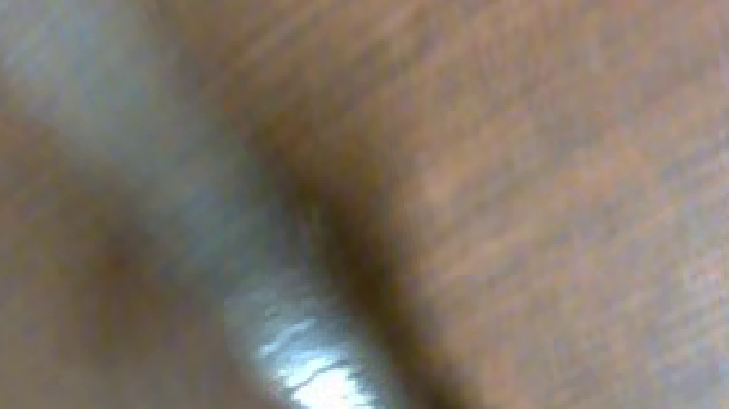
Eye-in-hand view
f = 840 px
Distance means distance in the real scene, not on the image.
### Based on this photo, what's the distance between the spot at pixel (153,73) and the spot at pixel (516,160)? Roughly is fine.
4 cm.

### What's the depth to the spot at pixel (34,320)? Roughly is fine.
10 cm.

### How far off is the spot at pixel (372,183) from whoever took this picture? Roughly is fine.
10 cm.

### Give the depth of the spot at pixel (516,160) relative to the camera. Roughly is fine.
9 cm.

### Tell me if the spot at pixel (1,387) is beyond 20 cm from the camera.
No.

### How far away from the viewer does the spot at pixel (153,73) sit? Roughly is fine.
10 cm.

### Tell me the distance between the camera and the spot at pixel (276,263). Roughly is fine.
10 cm.

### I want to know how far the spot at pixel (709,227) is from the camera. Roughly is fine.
9 cm.

